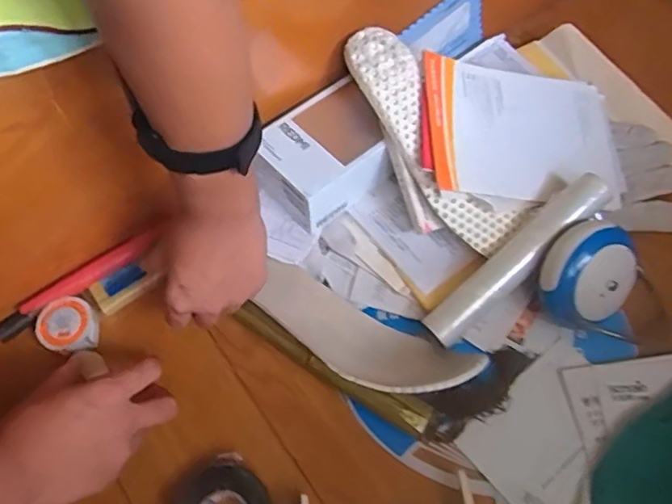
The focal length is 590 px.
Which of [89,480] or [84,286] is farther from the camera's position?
[84,286]

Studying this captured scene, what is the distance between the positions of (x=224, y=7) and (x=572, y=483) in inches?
16.94

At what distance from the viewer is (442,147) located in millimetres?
529

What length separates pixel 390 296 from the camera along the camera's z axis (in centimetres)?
55.5

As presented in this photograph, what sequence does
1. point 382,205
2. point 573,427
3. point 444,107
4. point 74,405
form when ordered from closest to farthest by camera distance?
1. point 74,405
2. point 573,427
3. point 444,107
4. point 382,205

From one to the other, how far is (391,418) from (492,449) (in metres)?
0.088

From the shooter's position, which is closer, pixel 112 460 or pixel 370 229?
pixel 112 460

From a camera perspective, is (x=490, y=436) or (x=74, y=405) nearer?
(x=74, y=405)

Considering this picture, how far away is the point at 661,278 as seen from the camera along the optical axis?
56.9 centimetres

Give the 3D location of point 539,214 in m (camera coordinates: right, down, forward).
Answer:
(0.182, -0.034, 0.524)

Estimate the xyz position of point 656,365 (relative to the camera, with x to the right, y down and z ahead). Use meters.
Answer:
(0.280, 0.099, 0.512)

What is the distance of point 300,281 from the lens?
0.561 m

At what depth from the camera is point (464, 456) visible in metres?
0.488

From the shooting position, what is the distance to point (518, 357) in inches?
20.73

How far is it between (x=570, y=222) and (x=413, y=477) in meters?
0.256

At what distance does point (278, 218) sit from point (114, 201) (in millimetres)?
154

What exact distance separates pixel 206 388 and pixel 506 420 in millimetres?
264

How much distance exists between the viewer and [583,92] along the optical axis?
615mm

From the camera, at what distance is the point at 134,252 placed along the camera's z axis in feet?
1.869

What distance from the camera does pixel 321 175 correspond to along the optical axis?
546 millimetres

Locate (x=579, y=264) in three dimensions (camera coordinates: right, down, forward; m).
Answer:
(0.214, 0.011, 0.513)

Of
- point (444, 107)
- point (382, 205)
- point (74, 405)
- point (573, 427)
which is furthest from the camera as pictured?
point (382, 205)

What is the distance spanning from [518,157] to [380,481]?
12.71 inches
